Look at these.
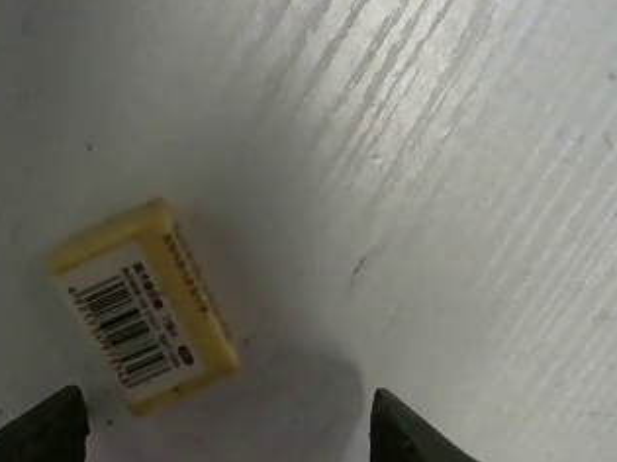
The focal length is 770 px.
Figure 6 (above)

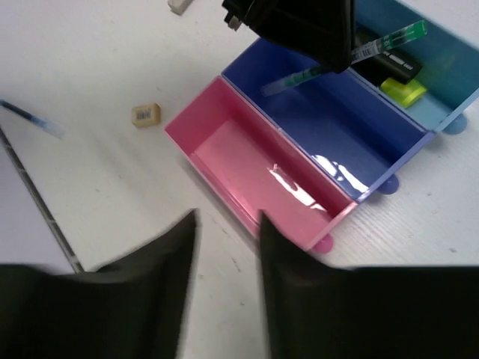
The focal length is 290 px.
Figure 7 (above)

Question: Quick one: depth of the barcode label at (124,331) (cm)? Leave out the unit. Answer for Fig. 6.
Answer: 13.3

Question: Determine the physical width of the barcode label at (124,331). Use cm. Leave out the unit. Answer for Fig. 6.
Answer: 1.5

